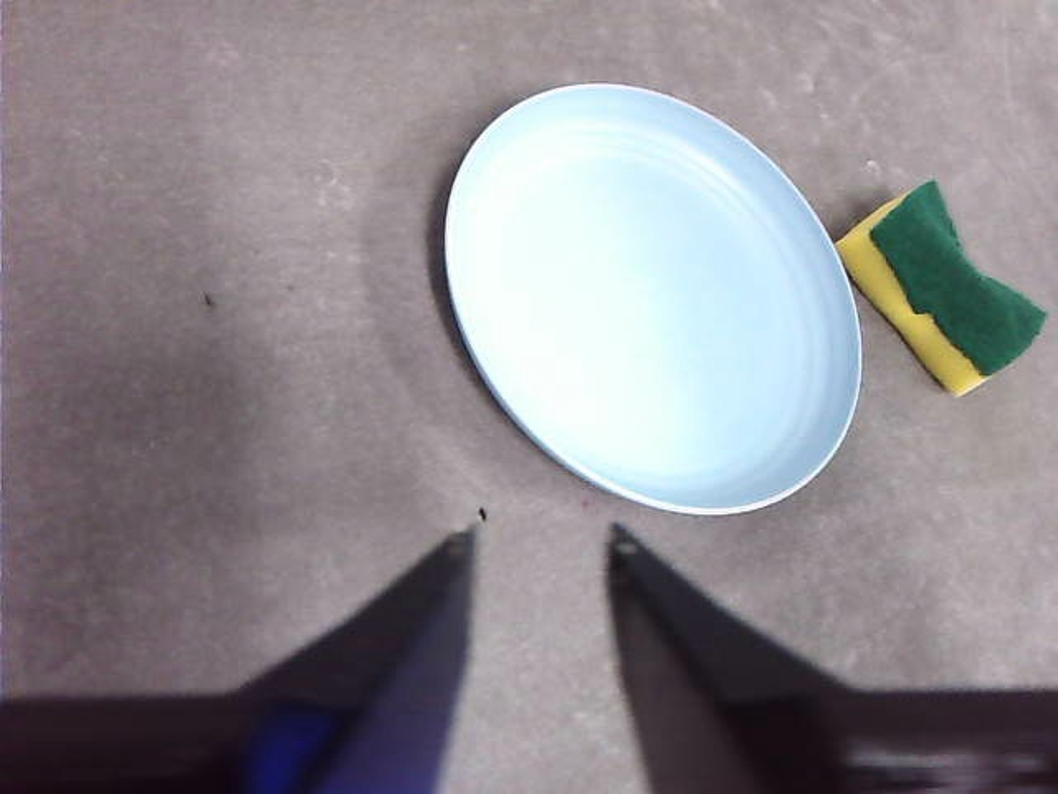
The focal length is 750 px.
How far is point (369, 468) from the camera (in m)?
0.271
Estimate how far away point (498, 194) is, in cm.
32.4
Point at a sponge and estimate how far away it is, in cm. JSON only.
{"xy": [964, 321], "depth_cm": 38.5}
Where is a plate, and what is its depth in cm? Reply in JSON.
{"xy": [652, 296], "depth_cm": 34.5}
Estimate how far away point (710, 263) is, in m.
0.365
